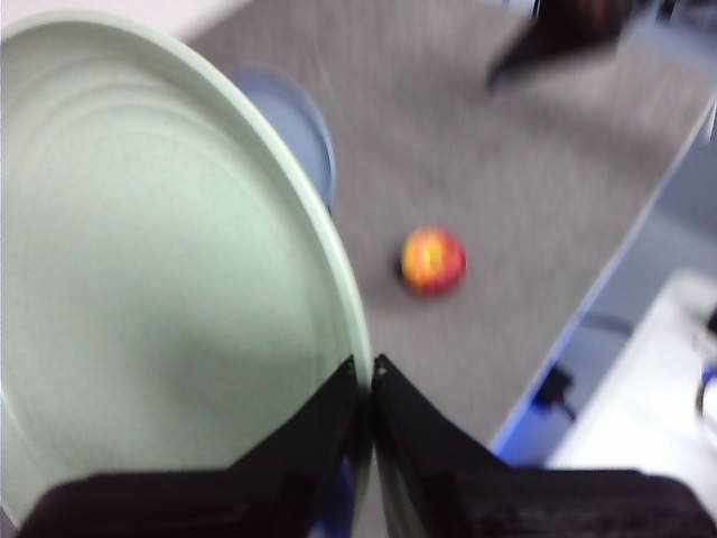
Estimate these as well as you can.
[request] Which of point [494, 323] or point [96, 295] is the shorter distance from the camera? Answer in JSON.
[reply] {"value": "point [96, 295]"}
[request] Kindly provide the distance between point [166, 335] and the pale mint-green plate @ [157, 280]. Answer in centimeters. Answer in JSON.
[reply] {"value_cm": 1.9}
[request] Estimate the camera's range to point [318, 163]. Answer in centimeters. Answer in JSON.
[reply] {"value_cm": 57.7}
